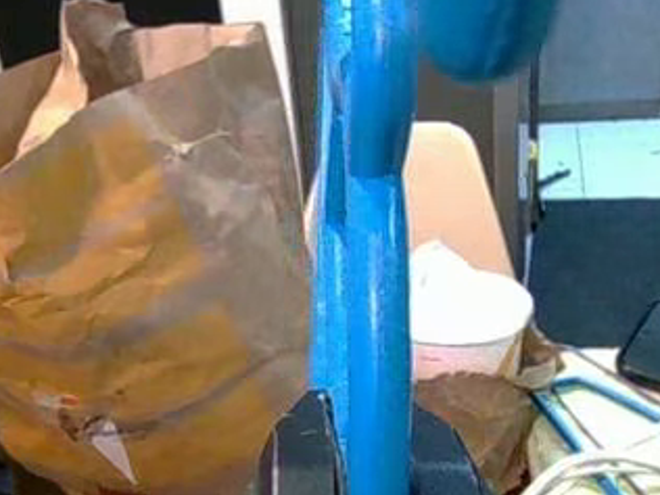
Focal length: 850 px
camera proximity the surface at (78, 312) vs the surface at (234, 172): surface at (78, 312)
nearer item, the surface at (360, 406) vs the brown bag seen at (115, 312): surface at (360, 406)
the surface at (26, 383) distance to camera (mm): 380
point-to-point distance the brown bag seen at (115, 312)–the surface at (360, 406) (mm): 292
the surface at (569, 464) distance from lens (mm): 444
measured distance the surface at (224, 40) to the surface at (78, 312) (mm): 182
z offset the surface at (224, 40) from the surface at (201, 328) (mm): 79
